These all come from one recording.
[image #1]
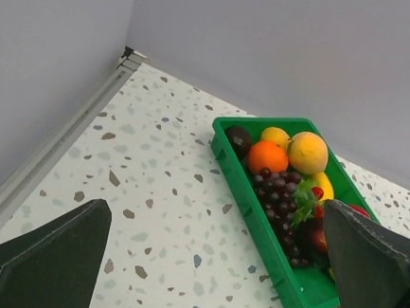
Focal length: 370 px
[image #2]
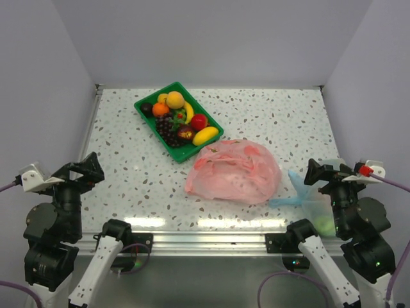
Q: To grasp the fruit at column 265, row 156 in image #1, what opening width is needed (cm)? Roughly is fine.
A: 7 centimetres
